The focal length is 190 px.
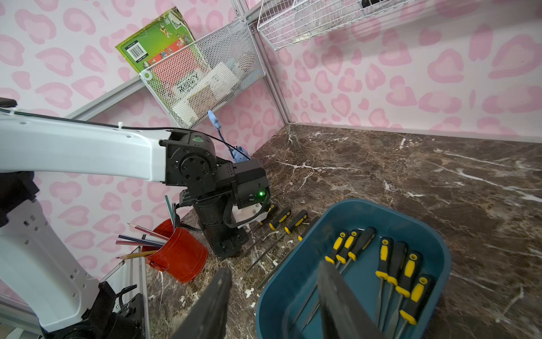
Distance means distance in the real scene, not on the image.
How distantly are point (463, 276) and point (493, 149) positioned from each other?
0.250m

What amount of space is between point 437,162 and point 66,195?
93.1 cm

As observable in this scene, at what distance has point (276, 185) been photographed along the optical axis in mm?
565

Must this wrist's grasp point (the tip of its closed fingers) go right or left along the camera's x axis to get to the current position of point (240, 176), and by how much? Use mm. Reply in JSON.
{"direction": "left", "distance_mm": 49}

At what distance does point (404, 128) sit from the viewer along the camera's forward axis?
514 mm

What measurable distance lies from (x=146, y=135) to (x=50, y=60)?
49.0 cm

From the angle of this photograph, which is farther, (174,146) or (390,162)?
(390,162)

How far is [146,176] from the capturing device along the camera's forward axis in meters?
0.246

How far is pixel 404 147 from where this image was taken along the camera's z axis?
44.7 centimetres

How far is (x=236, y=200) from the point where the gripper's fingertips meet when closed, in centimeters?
21.8

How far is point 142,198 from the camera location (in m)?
0.645

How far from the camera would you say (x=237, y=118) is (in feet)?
2.510

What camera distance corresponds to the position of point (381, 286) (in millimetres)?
272

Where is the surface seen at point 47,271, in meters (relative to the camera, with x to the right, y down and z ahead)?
(-0.320, 0.136, 0.273)

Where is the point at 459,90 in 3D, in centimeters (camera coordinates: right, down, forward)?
(39.1, -15.1, 38.7)

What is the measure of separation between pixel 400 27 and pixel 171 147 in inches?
19.66

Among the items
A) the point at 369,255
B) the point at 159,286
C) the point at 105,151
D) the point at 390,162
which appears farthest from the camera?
the point at 159,286

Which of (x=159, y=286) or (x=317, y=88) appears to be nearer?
(x=159, y=286)

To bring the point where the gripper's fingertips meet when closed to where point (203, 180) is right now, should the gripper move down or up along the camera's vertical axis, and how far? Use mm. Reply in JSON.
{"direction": "up", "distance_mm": 37}

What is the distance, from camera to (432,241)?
0.791 feet

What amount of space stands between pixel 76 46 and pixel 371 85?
77.6cm

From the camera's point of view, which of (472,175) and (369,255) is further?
(472,175)

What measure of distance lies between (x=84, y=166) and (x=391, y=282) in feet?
1.390

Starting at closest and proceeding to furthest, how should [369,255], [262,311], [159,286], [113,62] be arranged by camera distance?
[262,311]
[369,255]
[159,286]
[113,62]

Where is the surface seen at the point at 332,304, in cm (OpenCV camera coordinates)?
(2.6, 5.0, 7.6)

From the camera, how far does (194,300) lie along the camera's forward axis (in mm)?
408

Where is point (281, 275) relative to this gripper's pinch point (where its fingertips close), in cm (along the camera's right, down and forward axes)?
(1.5, 10.4, 20.3)
